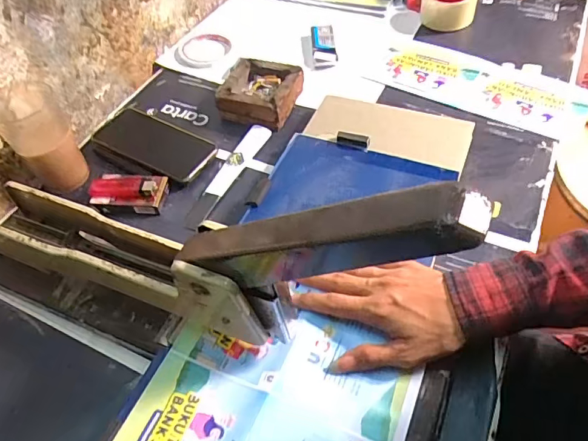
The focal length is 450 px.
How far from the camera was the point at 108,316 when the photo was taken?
1.503 ft

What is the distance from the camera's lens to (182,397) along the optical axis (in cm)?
39.7

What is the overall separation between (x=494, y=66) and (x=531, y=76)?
0.053 metres

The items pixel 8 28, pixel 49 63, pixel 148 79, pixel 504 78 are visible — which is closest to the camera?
pixel 8 28

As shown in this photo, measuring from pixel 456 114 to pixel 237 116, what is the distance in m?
0.306

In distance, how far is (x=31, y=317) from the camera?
1.611 feet

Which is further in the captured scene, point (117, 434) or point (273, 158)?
point (273, 158)

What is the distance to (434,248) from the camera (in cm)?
19.1

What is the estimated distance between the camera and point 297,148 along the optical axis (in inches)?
22.50

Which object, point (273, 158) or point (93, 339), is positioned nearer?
point (93, 339)

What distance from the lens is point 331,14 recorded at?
0.796m

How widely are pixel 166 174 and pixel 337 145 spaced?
0.221m

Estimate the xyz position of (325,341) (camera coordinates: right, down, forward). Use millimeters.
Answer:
(29, 111, 416)

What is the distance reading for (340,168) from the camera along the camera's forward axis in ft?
1.798

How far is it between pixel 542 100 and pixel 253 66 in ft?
1.351

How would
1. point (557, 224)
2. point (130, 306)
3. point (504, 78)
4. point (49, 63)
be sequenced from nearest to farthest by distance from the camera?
1. point (130, 306)
2. point (49, 63)
3. point (504, 78)
4. point (557, 224)

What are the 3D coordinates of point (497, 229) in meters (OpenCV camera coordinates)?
(0.228, 0.010, 0.508)

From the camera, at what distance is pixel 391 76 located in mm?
688

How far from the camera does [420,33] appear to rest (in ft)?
2.531

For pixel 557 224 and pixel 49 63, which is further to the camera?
pixel 557 224

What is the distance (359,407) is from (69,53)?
571 millimetres

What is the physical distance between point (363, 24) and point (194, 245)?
0.605 metres

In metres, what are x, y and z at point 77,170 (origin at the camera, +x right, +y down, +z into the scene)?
(-0.279, -0.064, 0.584)
